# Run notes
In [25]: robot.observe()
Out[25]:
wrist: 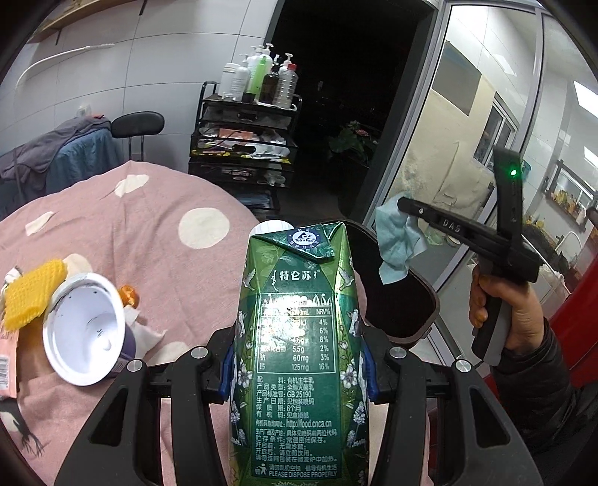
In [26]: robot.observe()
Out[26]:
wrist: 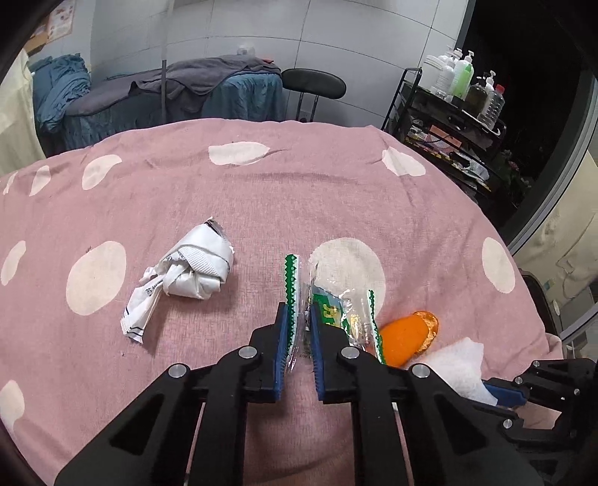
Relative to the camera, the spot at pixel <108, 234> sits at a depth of 151mm.
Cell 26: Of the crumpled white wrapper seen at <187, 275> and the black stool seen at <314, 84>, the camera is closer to the crumpled white wrapper.
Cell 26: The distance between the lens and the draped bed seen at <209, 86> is 529mm.
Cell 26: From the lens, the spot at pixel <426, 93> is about 495mm away.
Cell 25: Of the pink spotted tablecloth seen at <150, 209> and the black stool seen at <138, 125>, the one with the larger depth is the black stool.
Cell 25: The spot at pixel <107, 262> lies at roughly 202mm from the camera.
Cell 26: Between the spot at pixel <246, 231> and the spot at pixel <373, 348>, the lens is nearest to the spot at pixel <373, 348>.
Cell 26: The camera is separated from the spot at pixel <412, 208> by 204mm.
